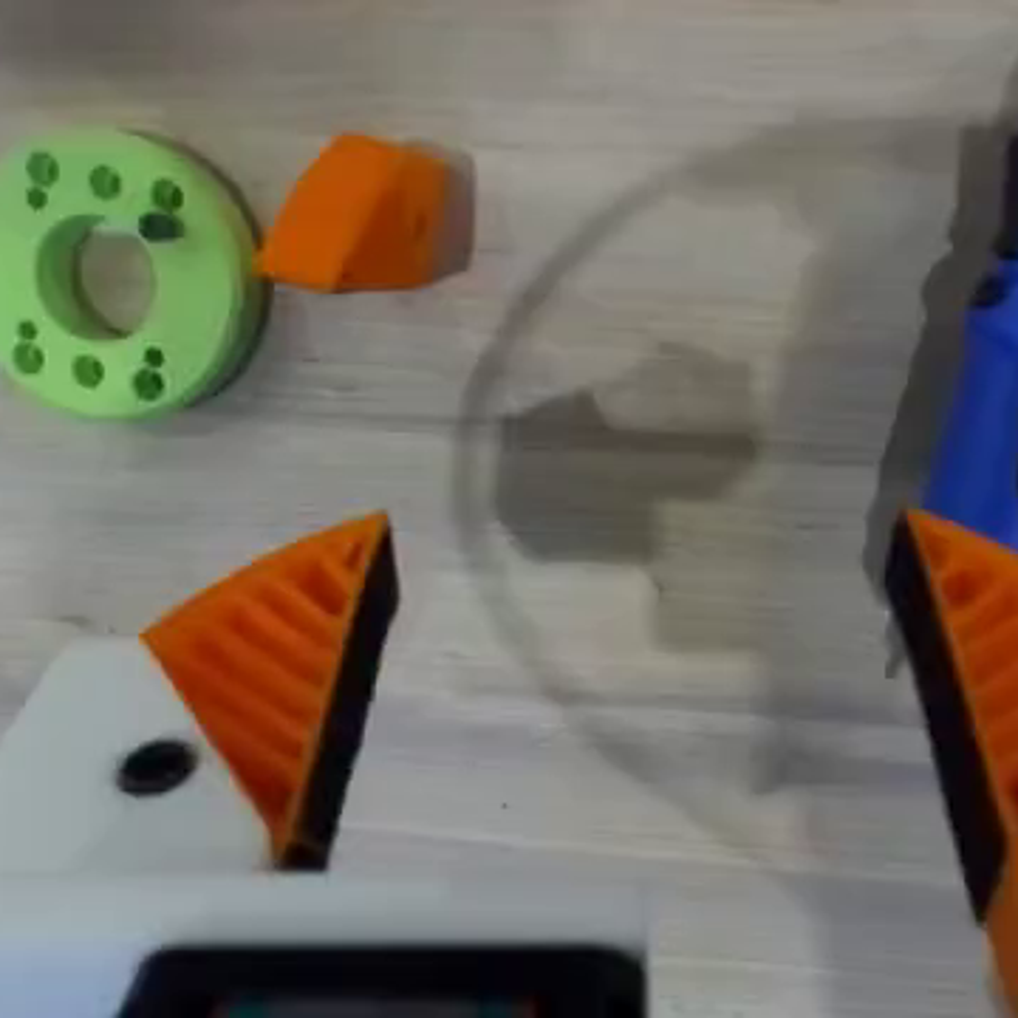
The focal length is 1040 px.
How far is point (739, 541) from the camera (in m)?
0.341
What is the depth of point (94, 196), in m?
0.309
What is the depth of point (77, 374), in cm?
32.5
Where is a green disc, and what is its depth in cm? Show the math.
Location: (89, 182)
Edge pixels: (111, 131), (111, 417)
Size in pixels = 417 − 131 = 286 px
Real size ≈ 8.5 cm
Depth = focal length × real size / size in pixels = 1040 × 8.5 / 286 = 30.9 cm
